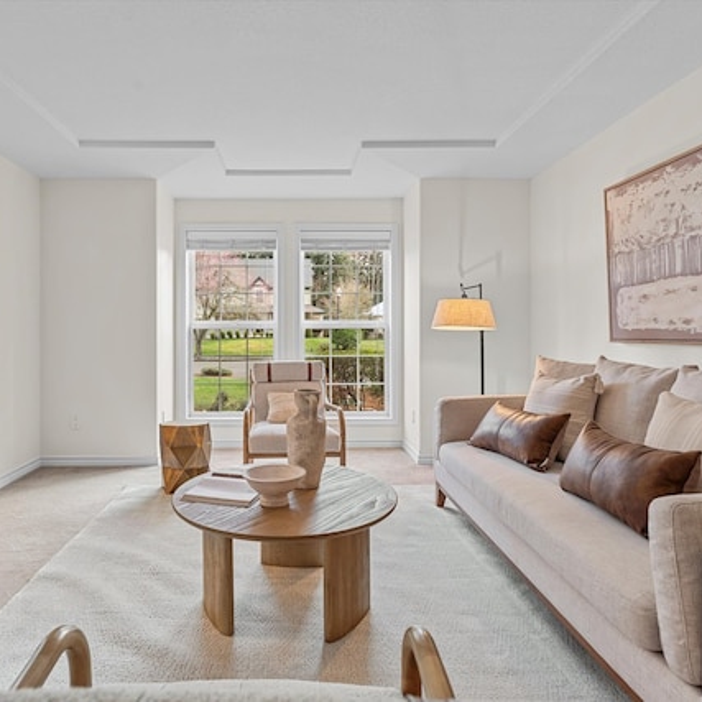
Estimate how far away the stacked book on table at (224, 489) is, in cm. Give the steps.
Edges: (183, 491), (258, 499)
Real span: about 31.3 cm
Apparent span = sqrt((258 - 183)^2 + (499 - 491)^2) = 75 px
Focal length: about 570 px
Depth = focal length * real span / apparent span = 570 * 31.3 / 75 = 237.9 cm
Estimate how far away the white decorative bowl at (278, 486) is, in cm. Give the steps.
Edges: (244, 475), (306, 475)
Real span: about 23.5 cm
Apparent span = 306 - 244 = 62 px
Depth = focal length * real span / apparent span = 570 * 23.5 / 62 = 216.0 cm
